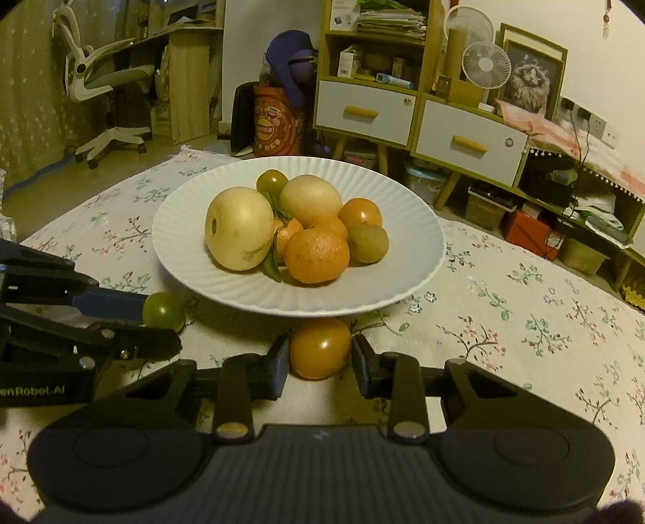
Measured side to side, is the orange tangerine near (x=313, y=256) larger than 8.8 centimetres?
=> no
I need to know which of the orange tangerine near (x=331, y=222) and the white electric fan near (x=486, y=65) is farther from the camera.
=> the white electric fan
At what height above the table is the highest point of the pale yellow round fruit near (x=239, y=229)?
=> approximately 6.3 centimetres
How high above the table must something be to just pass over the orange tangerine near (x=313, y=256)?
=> approximately 4.7 centimetres
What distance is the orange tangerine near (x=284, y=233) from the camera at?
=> approximately 20.0 centimetres
